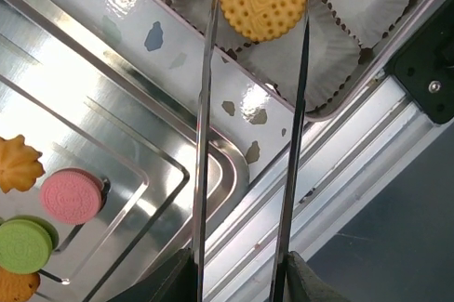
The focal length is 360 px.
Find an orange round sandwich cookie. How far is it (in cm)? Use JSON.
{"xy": [263, 2], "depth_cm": 19.4}
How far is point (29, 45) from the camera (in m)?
0.237
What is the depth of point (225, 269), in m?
0.331
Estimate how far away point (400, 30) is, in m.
0.226
